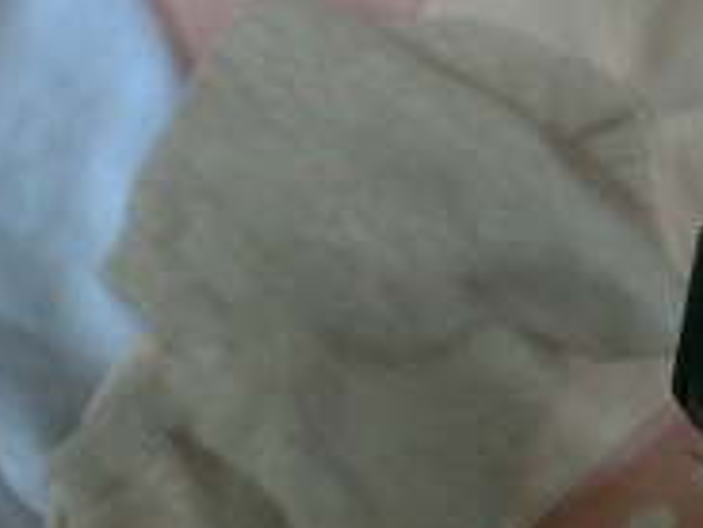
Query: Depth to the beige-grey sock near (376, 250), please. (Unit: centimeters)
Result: Around 13.7cm.
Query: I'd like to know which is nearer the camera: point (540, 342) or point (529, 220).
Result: It's point (529, 220).
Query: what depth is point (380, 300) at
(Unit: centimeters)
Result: It's 14.1cm away.
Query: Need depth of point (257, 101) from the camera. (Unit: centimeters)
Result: 13.2cm from the camera.
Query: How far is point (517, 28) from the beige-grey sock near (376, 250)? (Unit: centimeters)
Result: Around 4.8cm, point to point.
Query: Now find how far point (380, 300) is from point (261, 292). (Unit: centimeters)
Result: roughly 2.0cm
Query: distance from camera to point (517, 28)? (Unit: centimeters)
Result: Around 14.8cm.
